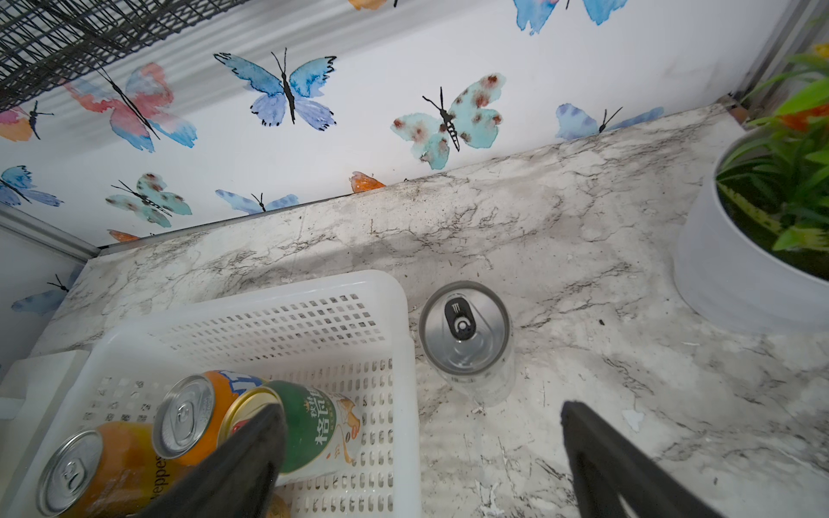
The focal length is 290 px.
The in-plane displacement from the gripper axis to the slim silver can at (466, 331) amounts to 0.03 metres to the right and 0.02 metres down.
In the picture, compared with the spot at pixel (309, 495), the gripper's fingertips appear higher.
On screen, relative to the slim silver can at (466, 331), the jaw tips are lower.
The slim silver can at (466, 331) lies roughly 0.08 metres from the fingertips.
